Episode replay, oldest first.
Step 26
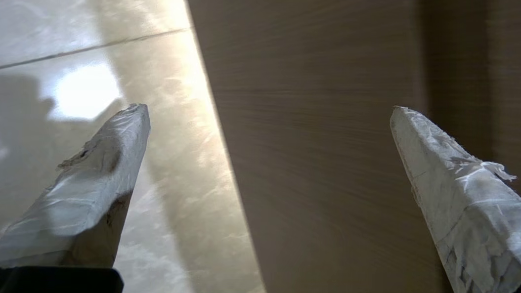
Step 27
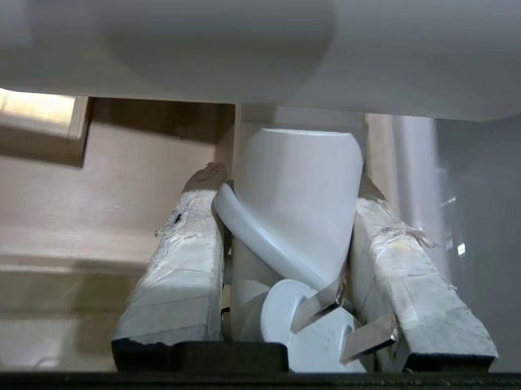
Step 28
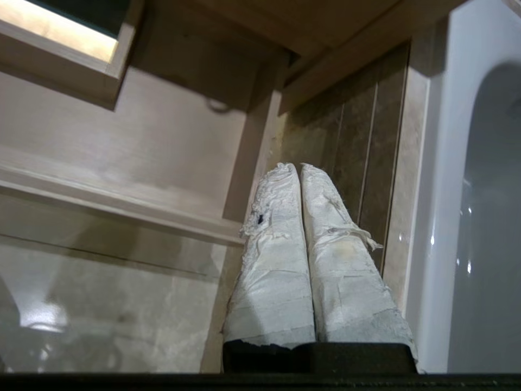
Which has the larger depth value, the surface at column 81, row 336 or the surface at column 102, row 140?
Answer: The farther one is the surface at column 81, row 336.
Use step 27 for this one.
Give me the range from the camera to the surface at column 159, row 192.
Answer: Looks like 27 inches.
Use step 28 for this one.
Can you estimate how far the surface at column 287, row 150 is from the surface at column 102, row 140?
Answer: Just about 15 inches.
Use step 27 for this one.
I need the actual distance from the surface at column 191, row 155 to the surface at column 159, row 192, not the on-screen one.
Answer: It's about 4 inches.
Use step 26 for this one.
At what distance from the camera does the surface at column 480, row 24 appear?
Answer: Looks like 5 inches.
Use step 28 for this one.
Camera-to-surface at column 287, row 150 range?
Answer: Around 32 inches.
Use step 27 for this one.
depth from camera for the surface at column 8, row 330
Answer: 28 inches, roughly.
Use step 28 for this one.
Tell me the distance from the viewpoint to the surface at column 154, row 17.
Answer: 27 inches, roughly.
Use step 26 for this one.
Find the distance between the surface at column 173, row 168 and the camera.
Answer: Approximately 22 inches.
